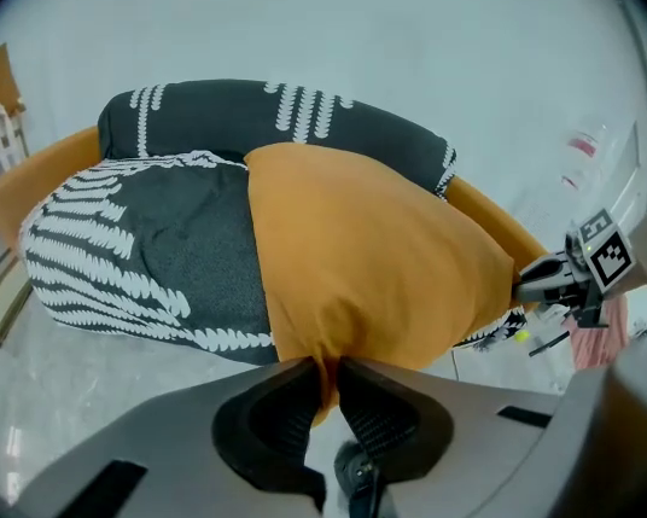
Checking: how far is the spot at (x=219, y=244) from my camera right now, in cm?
28.9
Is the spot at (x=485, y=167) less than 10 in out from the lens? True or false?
False
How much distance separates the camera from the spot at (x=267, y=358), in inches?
12.2
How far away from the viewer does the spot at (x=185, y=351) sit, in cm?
38.1
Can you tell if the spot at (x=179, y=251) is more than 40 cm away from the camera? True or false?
False
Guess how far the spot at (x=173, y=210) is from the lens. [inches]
12.4
